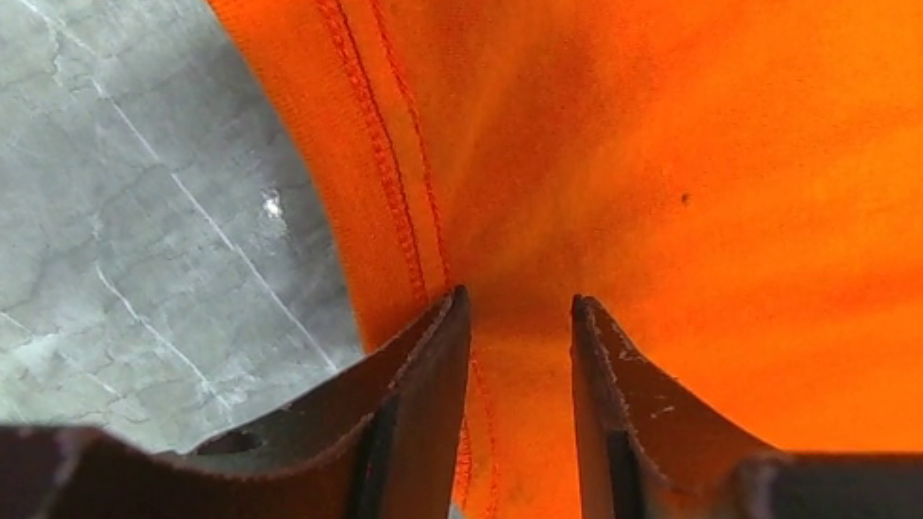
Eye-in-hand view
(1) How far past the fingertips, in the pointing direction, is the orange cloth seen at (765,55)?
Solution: about 3.8 centimetres
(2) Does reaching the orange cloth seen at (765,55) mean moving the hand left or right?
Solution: right
